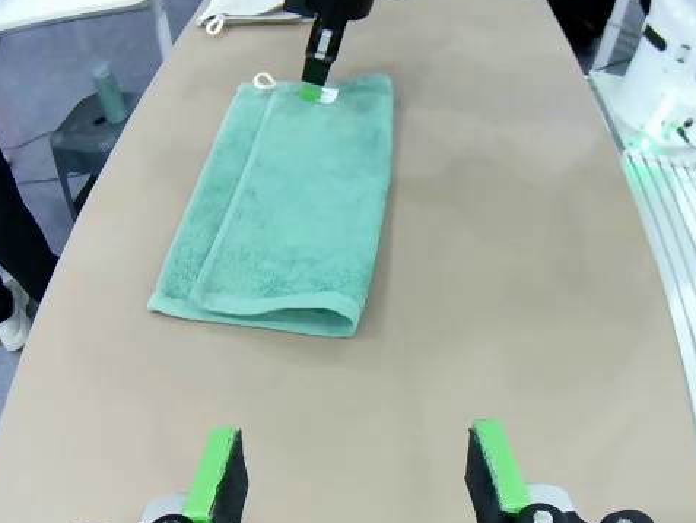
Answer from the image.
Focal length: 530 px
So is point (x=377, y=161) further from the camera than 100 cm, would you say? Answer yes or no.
no

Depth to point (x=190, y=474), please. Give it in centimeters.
roughly 35.5 cm

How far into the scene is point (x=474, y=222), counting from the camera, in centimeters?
roughly 50.5 cm

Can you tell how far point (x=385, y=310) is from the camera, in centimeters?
roughly 44.3 cm

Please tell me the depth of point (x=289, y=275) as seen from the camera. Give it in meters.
roughly 0.462 m

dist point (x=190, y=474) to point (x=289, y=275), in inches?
roughly 7.5 in

